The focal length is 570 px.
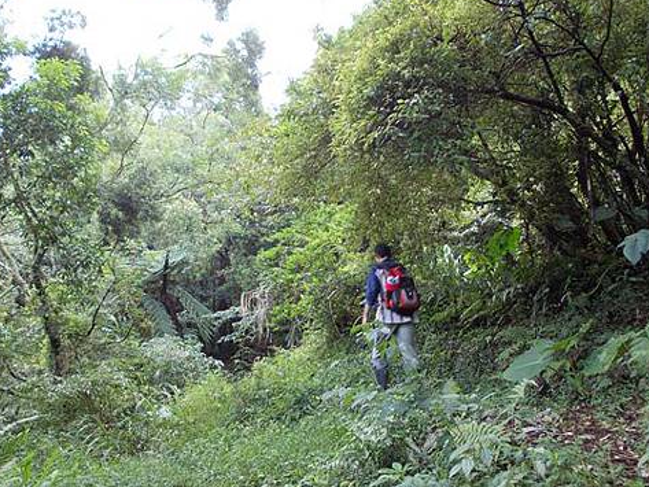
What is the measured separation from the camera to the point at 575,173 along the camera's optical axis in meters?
5.93

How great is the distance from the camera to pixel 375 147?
4.90 metres

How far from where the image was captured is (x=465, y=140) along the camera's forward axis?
16.0ft

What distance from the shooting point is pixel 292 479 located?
15.0ft

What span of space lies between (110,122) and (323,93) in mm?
5949

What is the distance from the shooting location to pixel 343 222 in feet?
29.0

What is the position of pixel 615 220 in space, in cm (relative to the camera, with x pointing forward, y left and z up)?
(586, -293, 23)

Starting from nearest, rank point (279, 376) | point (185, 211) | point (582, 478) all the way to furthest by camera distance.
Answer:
point (582, 478) < point (279, 376) < point (185, 211)

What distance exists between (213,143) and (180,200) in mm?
1888

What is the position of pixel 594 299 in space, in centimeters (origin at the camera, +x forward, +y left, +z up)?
(549, -257, -54)

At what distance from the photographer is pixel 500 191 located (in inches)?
218

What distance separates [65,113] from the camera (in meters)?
6.25

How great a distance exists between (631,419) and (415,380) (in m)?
1.66

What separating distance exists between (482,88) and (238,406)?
210 inches

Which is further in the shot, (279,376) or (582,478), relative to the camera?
(279,376)

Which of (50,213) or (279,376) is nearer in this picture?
(50,213)

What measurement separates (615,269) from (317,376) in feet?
13.6

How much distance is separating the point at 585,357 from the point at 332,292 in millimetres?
5143

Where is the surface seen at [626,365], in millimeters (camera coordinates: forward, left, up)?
(4211, -2210, -897)

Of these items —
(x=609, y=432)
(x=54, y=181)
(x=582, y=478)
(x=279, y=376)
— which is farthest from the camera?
(x=279, y=376)

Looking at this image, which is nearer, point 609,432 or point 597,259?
point 609,432

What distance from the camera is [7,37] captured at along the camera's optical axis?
6.20 m

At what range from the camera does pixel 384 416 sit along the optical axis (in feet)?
12.5
